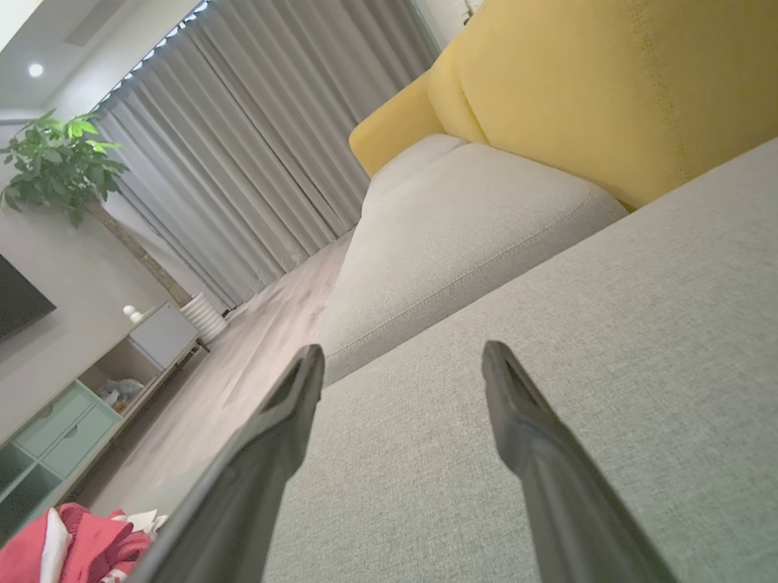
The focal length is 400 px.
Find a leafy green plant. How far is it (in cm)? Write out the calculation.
Pixel: (67, 176)
Edges: (13, 209), (93, 139)
Apparent size = sqrt((93 - 13)^2 + (209 - 139)^2) = 106 px
Physical size ≈ 72.4 cm
Depth = focal length * physical size / apparent size = 400 * 72.4 / 106 = 273.2 cm
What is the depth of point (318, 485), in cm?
31.7
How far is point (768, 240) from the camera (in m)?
0.25
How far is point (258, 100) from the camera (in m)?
3.24
